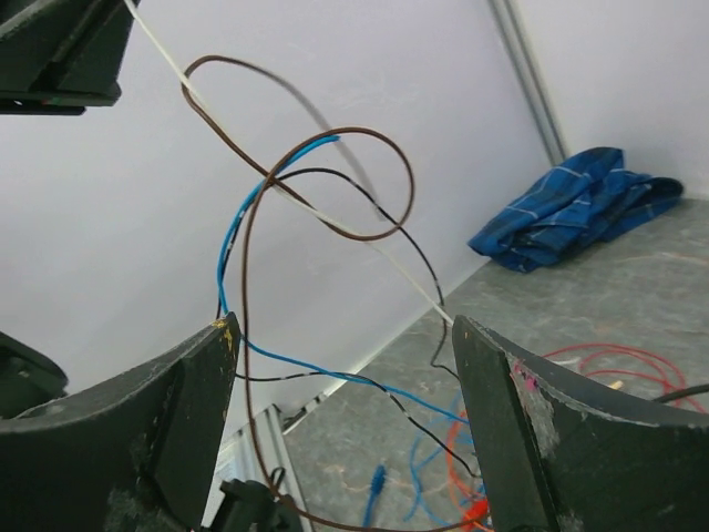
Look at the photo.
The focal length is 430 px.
Between the surface at (561, 493) and the surface at (576, 196), the one that lies farther from the camera is the surface at (576, 196).
The distance between the lens and the surface at (522, 307) is 64.6cm.
The camera is separated from the surface at (325, 31) by 65.4cm.
Between the surface at (295, 499) and the surface at (293, 343), the lens is nearest to the surface at (295, 499).
The range from the camera to the surface at (90, 145) is 58.7cm.
The surface at (295, 499) lies at a distance from the surface at (90, 145) of about 56.0cm.
From the surface at (325, 31) to the surface at (576, 196) it is 45.8cm.
